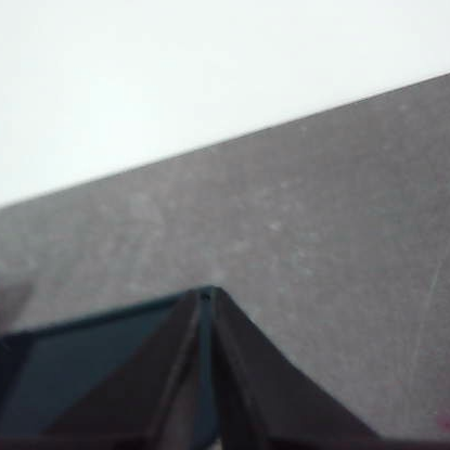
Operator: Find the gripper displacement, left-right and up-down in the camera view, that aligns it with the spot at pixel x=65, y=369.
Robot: 12.4 cm left, then 24.0 cm down
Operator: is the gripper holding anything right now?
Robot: nothing that i can see
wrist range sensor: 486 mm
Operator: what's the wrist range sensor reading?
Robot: 486 mm
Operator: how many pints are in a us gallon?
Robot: there are 8 us pints in a us gallon.
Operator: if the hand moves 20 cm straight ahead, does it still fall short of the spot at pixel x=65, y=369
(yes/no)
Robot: yes
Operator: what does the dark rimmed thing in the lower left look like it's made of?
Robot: it looks like dark plastic, though the blur makes it hard to be sure.
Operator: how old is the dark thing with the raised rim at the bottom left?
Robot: i can't tell its age from a photo.
